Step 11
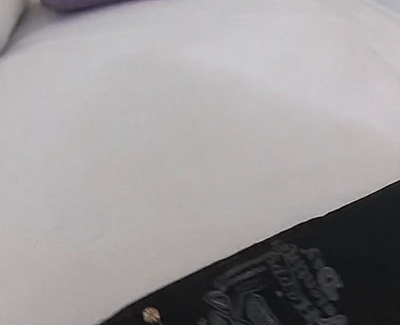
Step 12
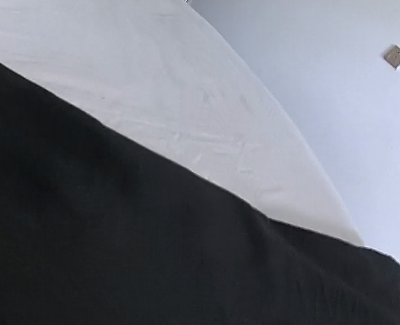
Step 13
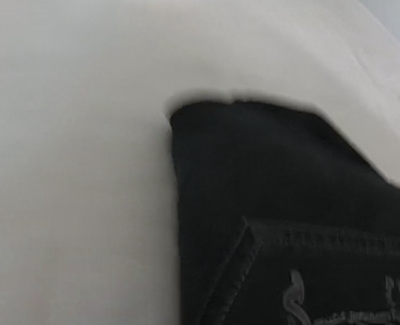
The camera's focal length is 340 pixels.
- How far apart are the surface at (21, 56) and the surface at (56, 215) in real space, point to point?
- That's roughly 127 millimeters.
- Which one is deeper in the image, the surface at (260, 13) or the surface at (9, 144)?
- the surface at (260, 13)
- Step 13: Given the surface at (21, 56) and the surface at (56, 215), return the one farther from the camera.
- The surface at (21, 56) is further.
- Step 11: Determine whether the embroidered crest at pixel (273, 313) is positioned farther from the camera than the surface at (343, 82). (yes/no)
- No
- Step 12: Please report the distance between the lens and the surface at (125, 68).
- The depth is 344 millimeters.
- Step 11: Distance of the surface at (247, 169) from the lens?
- The depth is 291 millimeters.
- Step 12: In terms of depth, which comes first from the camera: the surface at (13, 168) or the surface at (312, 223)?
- The surface at (13, 168) is in front.
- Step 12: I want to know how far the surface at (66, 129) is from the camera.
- 192 millimeters or so.
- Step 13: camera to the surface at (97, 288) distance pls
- I'd estimate 130 millimeters.
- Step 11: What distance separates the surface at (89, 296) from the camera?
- I'd estimate 207 millimeters.
